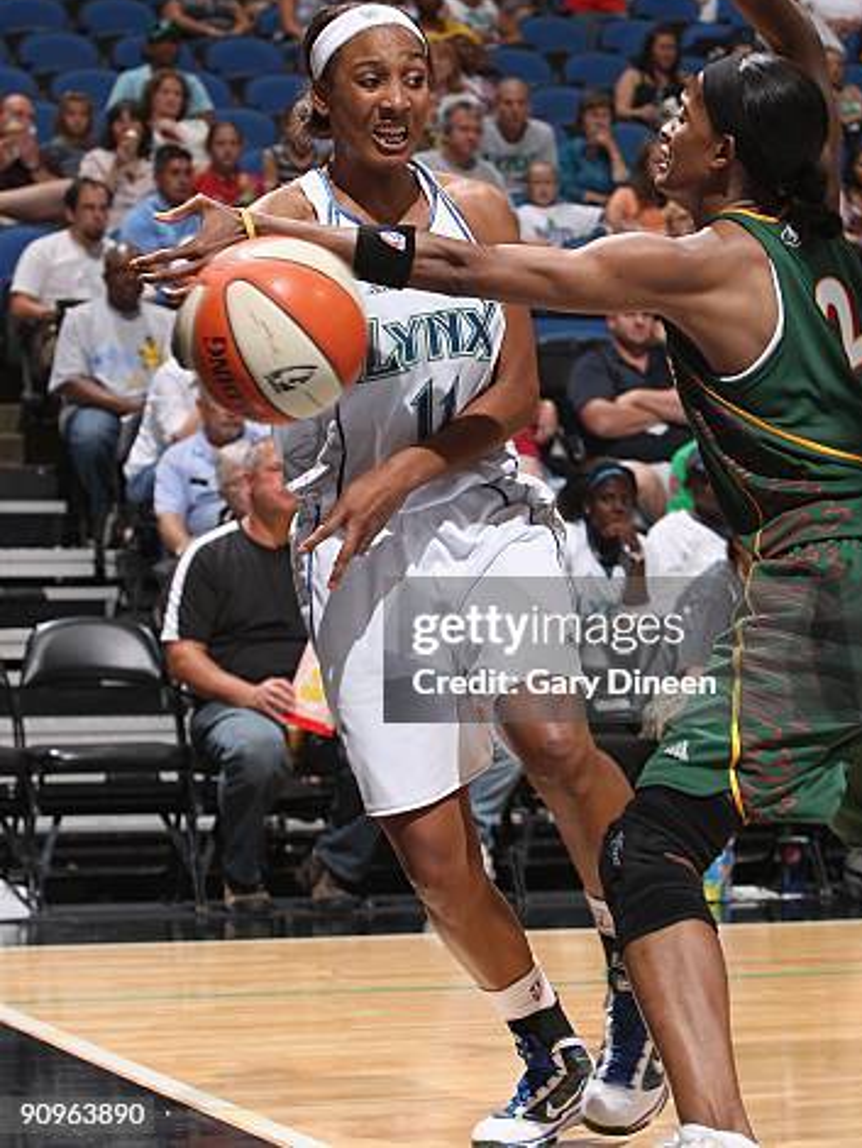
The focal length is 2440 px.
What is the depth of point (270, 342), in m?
3.682
